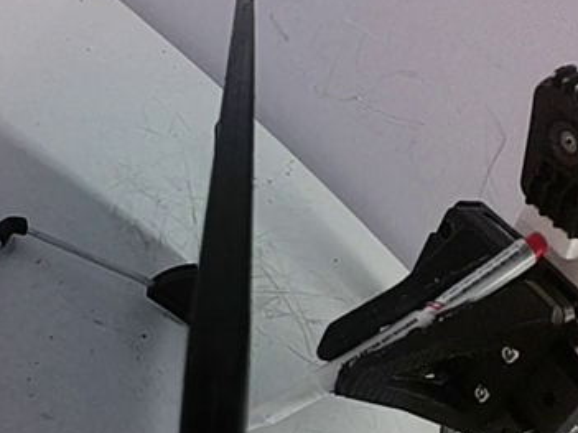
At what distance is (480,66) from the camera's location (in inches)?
26.82

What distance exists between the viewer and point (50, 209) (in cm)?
34.1

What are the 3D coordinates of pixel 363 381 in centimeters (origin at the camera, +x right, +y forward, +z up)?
(2.4, 17.4, -5.2)

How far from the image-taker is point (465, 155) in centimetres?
71.1

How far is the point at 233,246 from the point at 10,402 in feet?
0.710

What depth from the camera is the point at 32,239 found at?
0.311 metres

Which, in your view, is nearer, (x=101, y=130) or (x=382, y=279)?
(x=101, y=130)

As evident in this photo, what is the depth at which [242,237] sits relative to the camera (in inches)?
2.70

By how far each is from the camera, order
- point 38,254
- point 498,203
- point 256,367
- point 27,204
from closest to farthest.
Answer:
point 38,254
point 27,204
point 256,367
point 498,203

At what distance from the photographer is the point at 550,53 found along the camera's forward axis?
64.9 centimetres

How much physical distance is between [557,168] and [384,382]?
93 millimetres

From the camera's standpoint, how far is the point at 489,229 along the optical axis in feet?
0.714

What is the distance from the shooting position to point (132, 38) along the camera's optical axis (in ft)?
2.176

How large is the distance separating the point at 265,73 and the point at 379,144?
0.594 ft

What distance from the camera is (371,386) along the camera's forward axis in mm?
177

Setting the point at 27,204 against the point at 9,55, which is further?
the point at 9,55

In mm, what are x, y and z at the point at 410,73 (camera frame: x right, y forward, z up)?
(160, 708, 186)

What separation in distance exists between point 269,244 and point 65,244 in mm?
221

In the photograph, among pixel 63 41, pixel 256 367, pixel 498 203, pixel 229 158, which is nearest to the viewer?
pixel 229 158

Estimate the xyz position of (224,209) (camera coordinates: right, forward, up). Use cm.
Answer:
(-0.8, 7.1, 0.1)

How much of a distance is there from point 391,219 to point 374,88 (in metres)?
0.176

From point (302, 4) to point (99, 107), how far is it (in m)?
0.360

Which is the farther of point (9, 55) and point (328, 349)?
point (9, 55)
